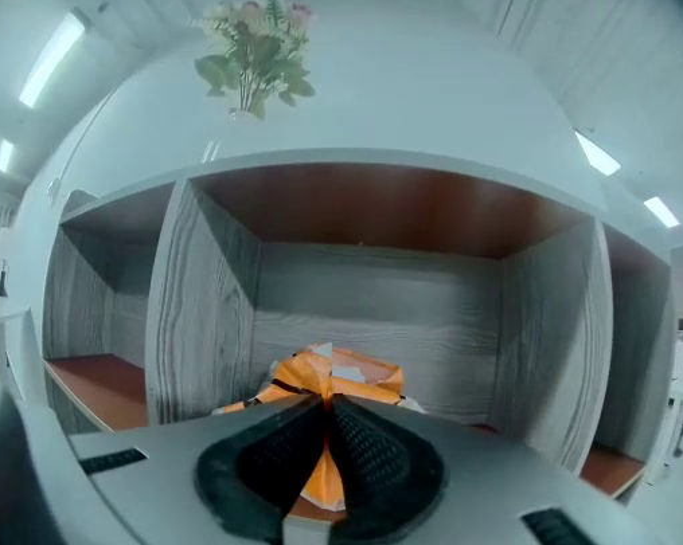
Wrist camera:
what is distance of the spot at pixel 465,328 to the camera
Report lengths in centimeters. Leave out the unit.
21.0
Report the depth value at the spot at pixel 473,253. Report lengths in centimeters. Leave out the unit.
21.2
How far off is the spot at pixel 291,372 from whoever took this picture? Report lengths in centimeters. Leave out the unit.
11.7
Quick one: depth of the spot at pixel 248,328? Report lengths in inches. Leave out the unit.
8.4
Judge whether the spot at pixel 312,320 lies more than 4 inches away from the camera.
yes
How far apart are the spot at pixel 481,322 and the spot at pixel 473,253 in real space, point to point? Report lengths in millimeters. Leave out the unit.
82
